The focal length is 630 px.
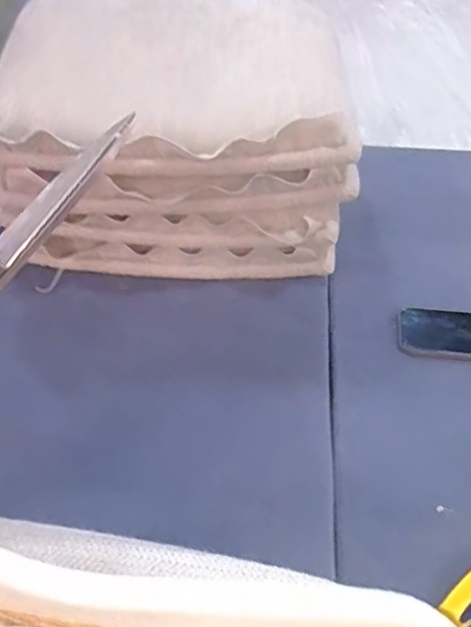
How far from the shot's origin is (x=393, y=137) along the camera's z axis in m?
1.453

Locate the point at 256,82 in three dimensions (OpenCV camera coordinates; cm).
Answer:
(2.6, -29.2, 79.1)

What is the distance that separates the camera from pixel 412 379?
77.9 centimetres

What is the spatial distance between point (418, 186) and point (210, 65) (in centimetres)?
41.9

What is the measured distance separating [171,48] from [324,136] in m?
0.271

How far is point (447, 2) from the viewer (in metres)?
2.292

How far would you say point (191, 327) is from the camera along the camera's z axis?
2.743ft

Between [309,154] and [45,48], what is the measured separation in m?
0.382

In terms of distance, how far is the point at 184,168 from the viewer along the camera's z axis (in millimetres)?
734

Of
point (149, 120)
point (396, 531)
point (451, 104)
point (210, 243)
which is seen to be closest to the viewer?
point (396, 531)

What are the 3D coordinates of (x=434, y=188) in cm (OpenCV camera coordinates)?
(33.4, -21.1, 104.1)

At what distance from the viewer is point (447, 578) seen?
1.987 ft

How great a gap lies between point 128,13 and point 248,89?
26.5cm

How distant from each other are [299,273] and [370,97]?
3.115 feet

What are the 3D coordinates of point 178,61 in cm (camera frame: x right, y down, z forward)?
(-7.4, -32.7, 82.2)

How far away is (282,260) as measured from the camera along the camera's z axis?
84.7 centimetres

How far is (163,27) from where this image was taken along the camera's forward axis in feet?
2.927

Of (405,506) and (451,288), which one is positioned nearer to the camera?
(405,506)

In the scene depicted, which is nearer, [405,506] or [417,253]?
[405,506]

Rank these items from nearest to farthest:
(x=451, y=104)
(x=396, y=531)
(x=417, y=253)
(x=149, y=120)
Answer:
(x=396, y=531) → (x=149, y=120) → (x=417, y=253) → (x=451, y=104)

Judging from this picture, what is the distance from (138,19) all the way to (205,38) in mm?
119

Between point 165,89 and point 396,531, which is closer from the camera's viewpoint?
point 396,531

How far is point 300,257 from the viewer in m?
0.853
